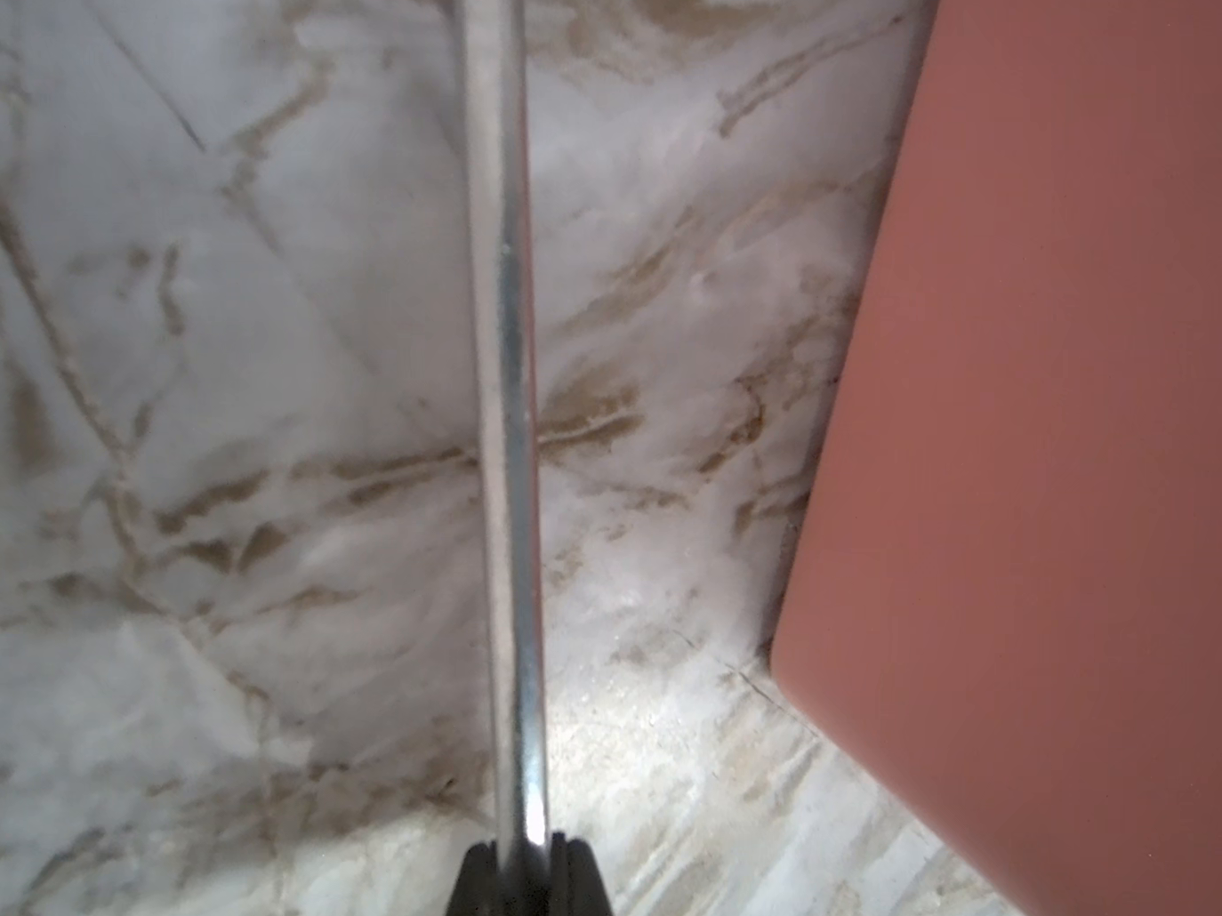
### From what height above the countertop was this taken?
0.096 m

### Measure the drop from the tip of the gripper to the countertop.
0.017 m

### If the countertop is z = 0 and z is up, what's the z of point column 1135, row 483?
0.050 m

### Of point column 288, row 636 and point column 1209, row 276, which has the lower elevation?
point column 288, row 636

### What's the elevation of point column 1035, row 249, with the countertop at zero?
0.032 m

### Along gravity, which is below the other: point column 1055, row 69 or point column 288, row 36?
point column 288, row 36

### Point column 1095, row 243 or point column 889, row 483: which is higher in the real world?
point column 1095, row 243

